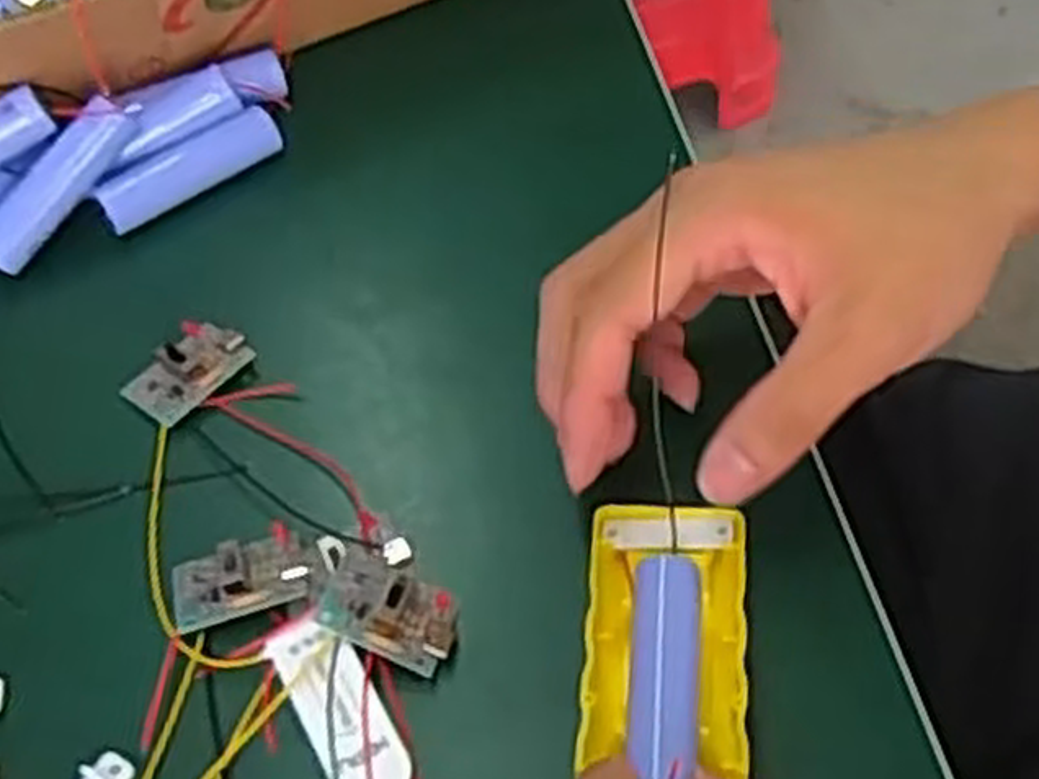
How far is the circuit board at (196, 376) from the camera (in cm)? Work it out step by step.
Edge pixels: (139, 412), (236, 329)
Actual size ≈ 4.0 cm
Size in the image = sqrt((236 - 139)^2 + (412 - 329)^2) = 128 px
Focal length ≈ 1290 px
Depth = focal length * actual size / size in the image = 1290 * 4.0 / 128 = 40.3 cm
